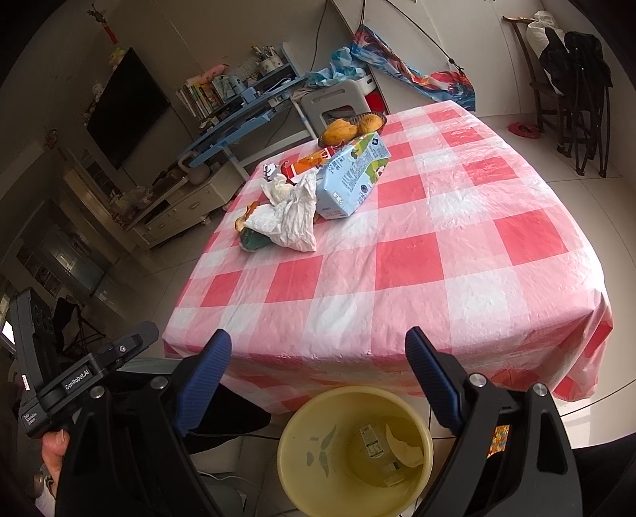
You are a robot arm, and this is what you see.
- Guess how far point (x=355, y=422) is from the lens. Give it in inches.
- Around 16.3 in
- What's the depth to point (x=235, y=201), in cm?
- Around 47.2 cm
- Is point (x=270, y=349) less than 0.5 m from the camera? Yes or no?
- Yes
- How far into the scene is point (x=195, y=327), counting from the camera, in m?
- Around 0.264 m
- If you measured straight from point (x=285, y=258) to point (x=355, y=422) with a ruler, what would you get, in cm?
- Around 36.7 cm
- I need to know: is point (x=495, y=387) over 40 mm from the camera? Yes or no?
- Yes
